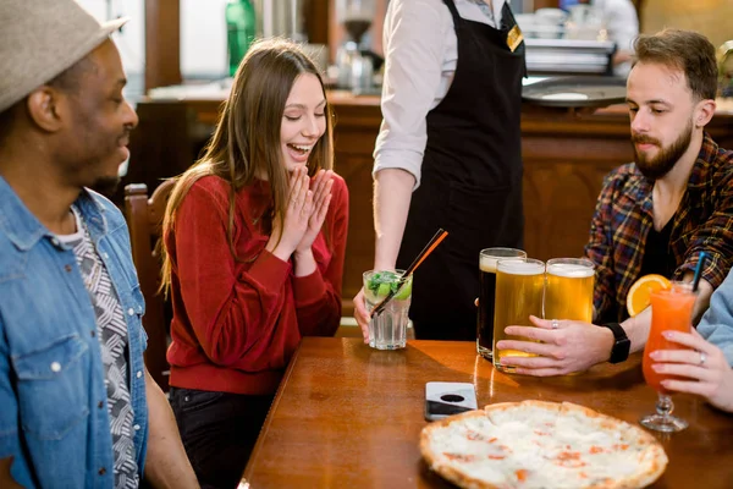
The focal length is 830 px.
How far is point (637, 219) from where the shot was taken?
200 centimetres

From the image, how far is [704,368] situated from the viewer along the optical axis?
1249mm

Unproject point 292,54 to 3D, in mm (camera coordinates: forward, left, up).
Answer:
(1842, 164, 421)

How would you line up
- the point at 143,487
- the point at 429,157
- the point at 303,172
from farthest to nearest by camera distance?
the point at 429,157 > the point at 303,172 > the point at 143,487

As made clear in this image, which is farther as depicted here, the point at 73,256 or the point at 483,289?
the point at 483,289

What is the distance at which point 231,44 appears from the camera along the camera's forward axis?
403 cm

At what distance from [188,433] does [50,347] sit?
666mm

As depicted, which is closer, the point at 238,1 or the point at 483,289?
the point at 483,289

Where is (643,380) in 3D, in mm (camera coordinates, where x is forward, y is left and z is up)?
(1467, -488, -240)

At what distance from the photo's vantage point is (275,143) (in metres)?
1.81

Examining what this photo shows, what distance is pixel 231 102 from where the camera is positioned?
6.13 feet

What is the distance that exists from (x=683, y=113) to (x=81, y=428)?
1413 millimetres

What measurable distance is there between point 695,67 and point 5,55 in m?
1.43

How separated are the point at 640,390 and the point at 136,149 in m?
2.74

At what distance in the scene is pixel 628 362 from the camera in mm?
1557

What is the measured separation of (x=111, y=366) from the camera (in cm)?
134

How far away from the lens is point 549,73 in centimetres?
347

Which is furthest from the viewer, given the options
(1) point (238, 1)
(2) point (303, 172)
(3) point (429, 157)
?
(1) point (238, 1)

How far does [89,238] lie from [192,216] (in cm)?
38

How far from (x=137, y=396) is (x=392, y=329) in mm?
484

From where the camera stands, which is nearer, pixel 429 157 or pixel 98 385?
pixel 98 385

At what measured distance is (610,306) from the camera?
6.69 ft

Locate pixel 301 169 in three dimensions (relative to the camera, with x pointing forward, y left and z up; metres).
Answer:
(1.79, 0.14, 0.16)
